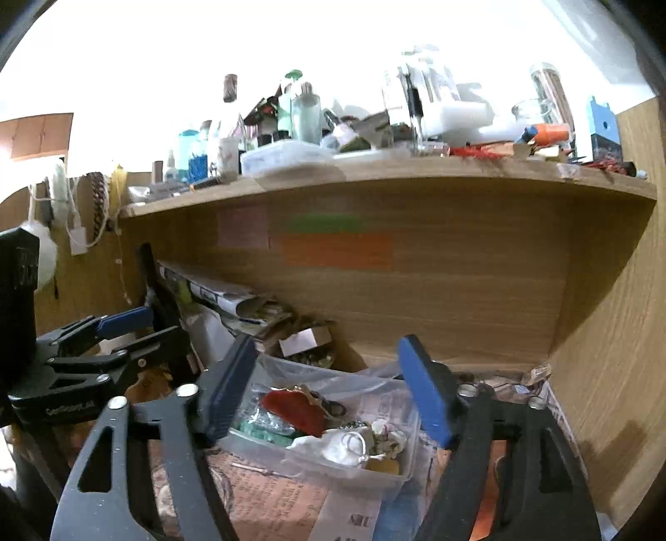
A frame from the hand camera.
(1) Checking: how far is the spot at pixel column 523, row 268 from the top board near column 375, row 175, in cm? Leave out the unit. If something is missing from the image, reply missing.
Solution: 31.4
